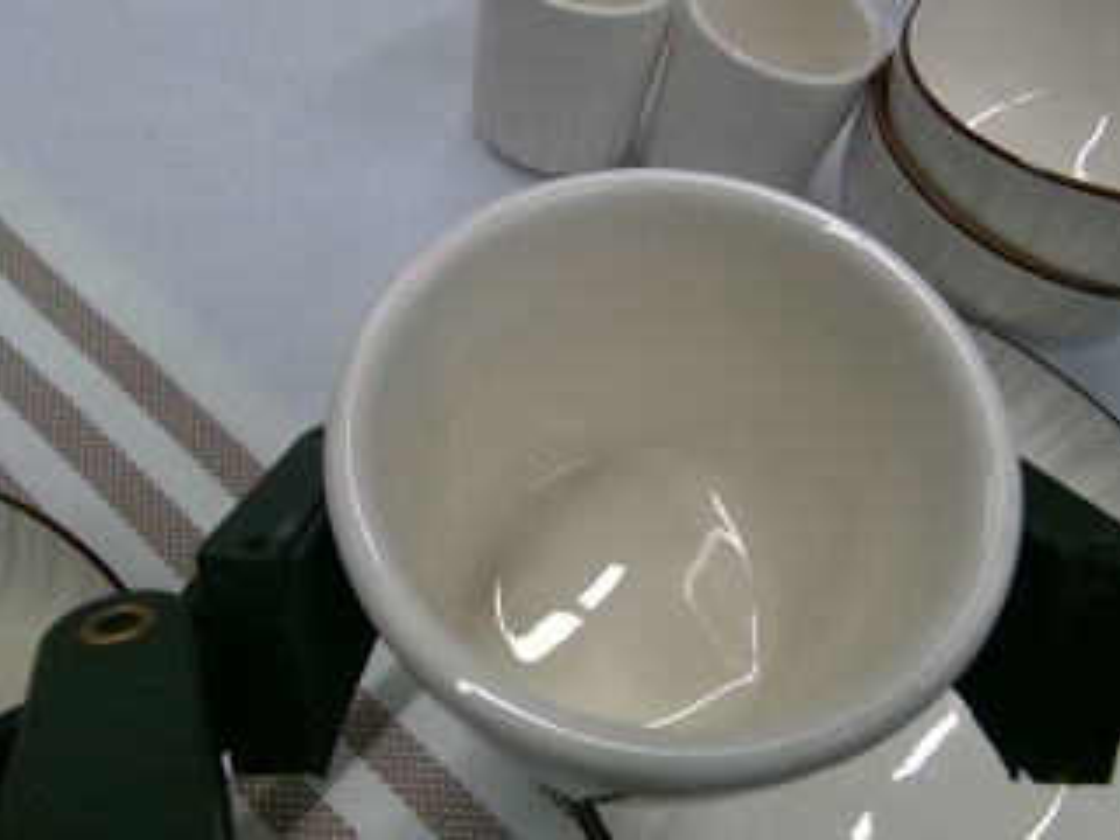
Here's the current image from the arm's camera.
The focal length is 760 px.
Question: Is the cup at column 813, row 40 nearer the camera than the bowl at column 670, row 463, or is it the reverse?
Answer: The bowl is closer.

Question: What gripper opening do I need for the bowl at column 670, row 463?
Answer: Approximately 2.6 in.

